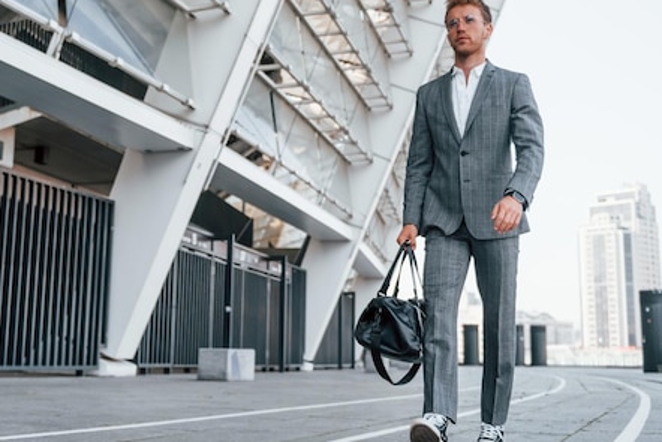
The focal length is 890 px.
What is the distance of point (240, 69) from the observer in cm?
1469

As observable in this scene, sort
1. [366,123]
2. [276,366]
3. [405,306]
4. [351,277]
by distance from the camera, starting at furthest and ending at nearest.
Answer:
[351,277] → [366,123] → [276,366] → [405,306]

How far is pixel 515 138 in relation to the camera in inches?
172

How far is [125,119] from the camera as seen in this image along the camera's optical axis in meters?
12.4

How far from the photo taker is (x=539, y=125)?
4416 millimetres

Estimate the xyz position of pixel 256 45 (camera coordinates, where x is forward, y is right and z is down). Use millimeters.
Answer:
(14988, -1254, -2968)

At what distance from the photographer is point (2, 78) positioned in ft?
34.7

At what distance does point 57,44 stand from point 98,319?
503 centimetres

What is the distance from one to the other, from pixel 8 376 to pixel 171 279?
553 centimetres

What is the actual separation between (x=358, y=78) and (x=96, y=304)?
1461cm

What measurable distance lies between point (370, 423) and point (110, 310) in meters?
9.63

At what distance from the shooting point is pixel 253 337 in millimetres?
23095

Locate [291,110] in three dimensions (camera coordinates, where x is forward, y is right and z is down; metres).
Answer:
(21.36, -0.95, -2.66)

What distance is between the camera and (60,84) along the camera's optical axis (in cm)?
1095

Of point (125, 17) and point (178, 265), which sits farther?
point (178, 265)

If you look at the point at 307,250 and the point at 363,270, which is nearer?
the point at 307,250

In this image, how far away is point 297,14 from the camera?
20424 mm

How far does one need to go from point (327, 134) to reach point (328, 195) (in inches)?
68.8

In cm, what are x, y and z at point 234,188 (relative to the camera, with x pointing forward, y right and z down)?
(1793, -195, -66)

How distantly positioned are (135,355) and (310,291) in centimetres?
1134

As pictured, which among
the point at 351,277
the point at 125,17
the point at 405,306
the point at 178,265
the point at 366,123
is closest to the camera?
the point at 405,306

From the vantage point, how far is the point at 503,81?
4.45 metres

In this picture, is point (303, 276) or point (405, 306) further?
point (303, 276)
